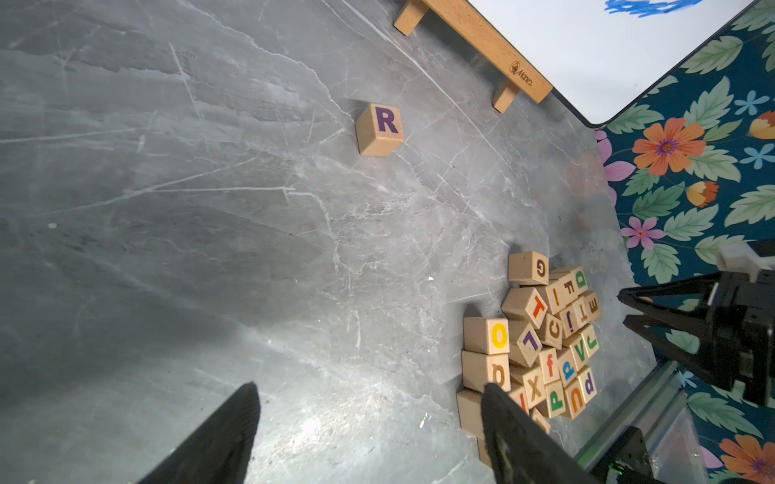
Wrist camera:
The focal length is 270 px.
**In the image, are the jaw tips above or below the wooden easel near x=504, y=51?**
below

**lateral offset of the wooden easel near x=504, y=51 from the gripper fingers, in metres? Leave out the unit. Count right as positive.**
0.139

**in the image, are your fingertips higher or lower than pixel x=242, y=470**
higher

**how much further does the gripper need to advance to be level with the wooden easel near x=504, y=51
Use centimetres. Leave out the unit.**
28.3

